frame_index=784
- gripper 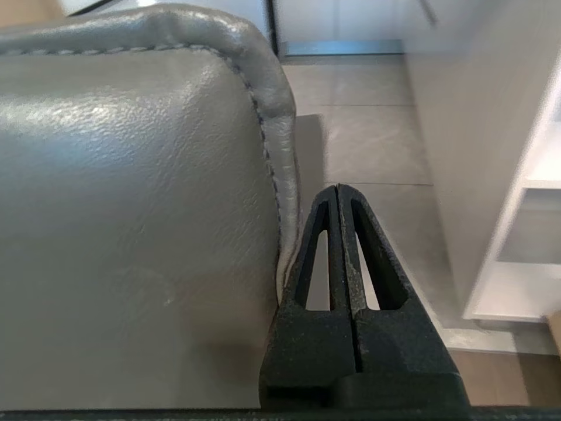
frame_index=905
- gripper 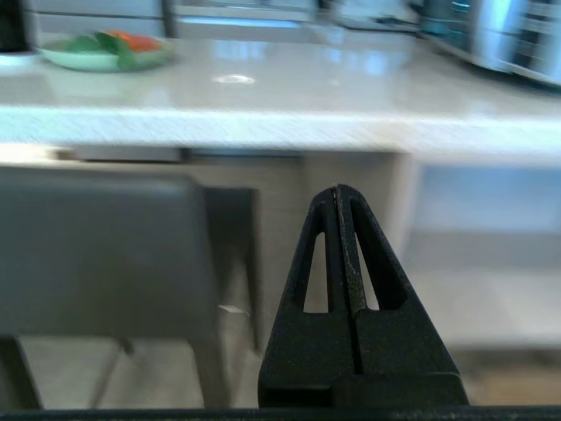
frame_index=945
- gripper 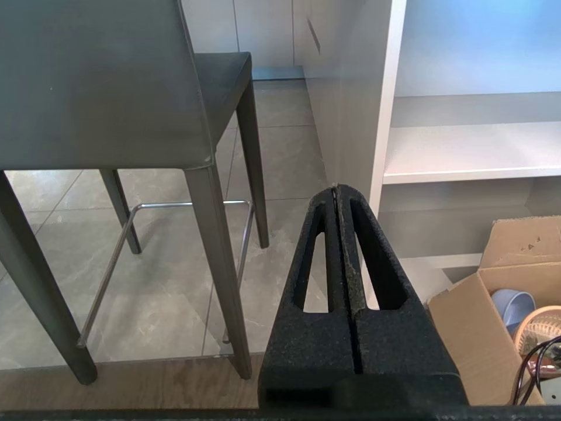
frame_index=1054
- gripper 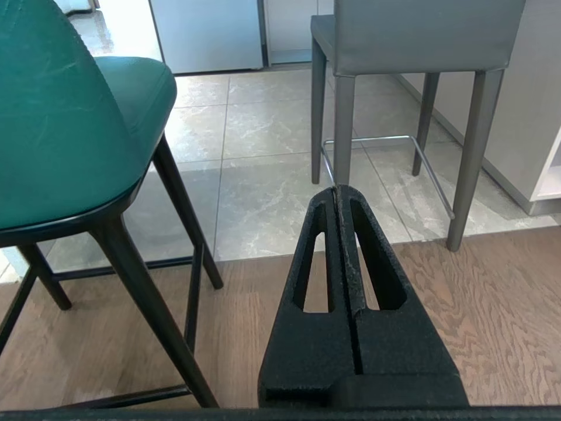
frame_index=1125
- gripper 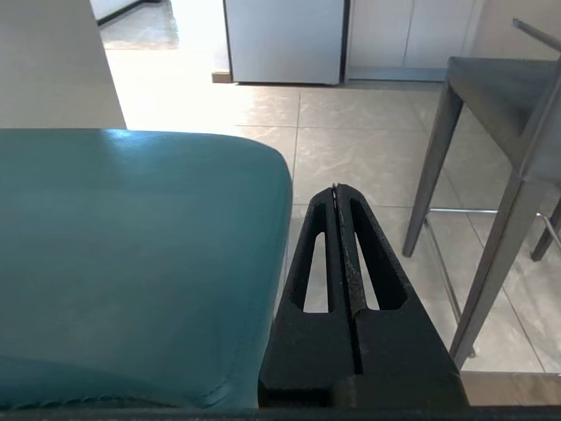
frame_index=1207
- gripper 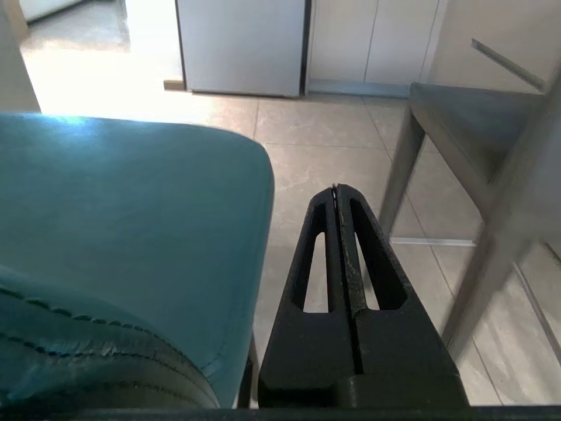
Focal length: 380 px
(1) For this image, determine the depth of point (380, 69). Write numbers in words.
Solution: Two thousand one hundred sixty-seven millimetres
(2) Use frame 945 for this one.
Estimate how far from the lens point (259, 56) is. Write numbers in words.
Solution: Two thousand three hundred eighteen millimetres
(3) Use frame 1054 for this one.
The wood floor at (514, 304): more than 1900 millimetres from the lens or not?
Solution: No
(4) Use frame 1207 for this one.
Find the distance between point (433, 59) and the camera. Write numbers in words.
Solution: Two thousand one hundred three millimetres
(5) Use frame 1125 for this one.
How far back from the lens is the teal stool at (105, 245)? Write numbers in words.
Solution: Two hundred sixty-three millimetres
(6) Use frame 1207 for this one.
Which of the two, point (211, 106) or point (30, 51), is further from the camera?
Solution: Point (30, 51)
